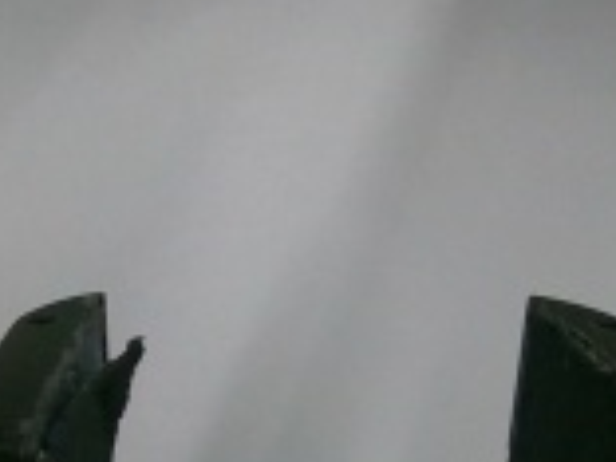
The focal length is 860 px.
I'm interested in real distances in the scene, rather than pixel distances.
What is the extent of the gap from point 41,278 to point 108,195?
0.104 ft

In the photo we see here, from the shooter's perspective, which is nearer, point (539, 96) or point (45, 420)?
point (45, 420)

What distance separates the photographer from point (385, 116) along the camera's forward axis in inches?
10.47

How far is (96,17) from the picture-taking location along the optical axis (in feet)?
0.91

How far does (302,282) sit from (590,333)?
0.14 meters

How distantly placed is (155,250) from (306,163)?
0.170 feet

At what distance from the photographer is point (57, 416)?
0.08m

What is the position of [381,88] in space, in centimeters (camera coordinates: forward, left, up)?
(27.2, -2.2, 4.3)

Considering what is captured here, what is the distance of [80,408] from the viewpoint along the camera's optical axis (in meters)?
0.08

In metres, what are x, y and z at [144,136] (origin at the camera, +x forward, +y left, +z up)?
(0.255, 0.049, 0.028)

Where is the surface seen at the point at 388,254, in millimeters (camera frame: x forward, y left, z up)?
(241, -22, -7)

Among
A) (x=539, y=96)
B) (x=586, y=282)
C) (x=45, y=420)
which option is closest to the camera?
(x=45, y=420)

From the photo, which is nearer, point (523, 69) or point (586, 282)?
point (586, 282)

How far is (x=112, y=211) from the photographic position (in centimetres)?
24.0

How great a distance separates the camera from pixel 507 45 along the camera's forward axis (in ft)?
0.94

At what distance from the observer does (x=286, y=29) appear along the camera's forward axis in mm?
281

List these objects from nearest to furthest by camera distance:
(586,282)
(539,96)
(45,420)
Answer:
(45,420) < (586,282) < (539,96)

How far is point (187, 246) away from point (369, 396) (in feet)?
0.21

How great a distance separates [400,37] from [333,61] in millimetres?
24

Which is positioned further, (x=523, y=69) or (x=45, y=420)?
(x=523, y=69)

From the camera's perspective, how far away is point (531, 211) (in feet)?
0.83

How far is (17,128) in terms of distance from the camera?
0.830 ft

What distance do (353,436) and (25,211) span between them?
0.362 ft
